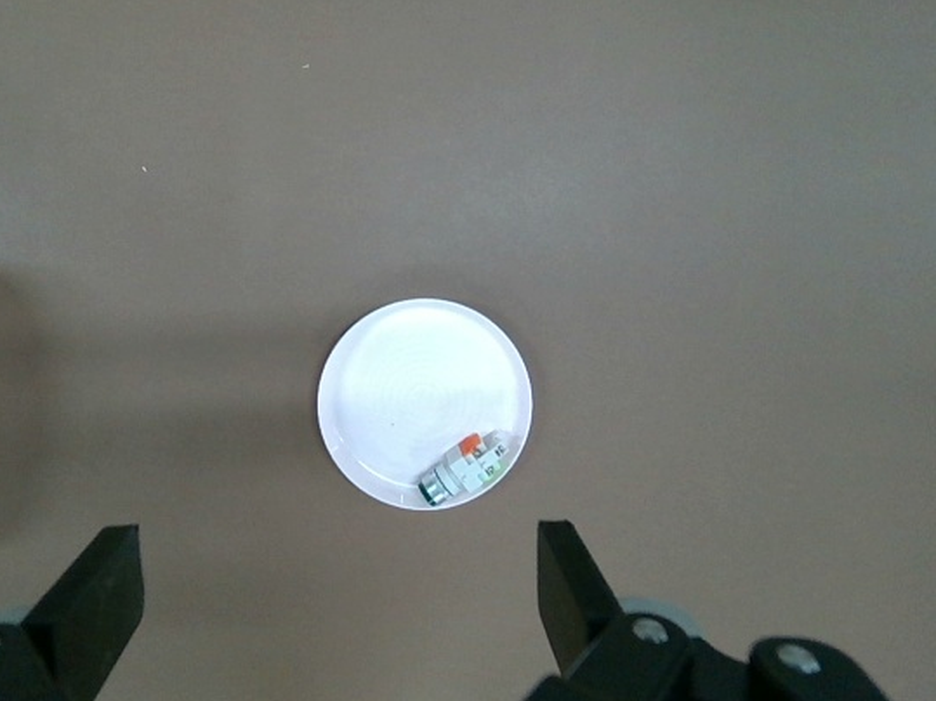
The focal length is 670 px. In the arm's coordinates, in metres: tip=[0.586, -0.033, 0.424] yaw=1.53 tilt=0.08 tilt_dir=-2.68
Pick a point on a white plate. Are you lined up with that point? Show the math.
White plate: pixel (424, 373)
Where the gripper would land: (386, 337)
Gap right in the image ≈ 0.033 m
Gap up in the image ≈ -0.033 m
Image right, in the arm's axes = (cos(yaw), sin(yaw)) = (cos(1.53), sin(1.53)) = (0.041, 0.999)
Image up, in the arm's axes = (-sin(yaw), cos(yaw)) = (-0.999, 0.041)
Move = gap right × image right + gap up × image up = 0.033 × (0.041, 0.999) + (-0.033) × (-0.999, 0.041) = (0.034, 0.032) m
Target = tip + move = (0.586, -0.033) + (0.034, 0.032) = (0.620, -0.001) m
Distance to move = √(0.034² + 0.032²) = 0.047 m
Lined up (within 0.02 m)? 0.047 ≥ 0.02, so no
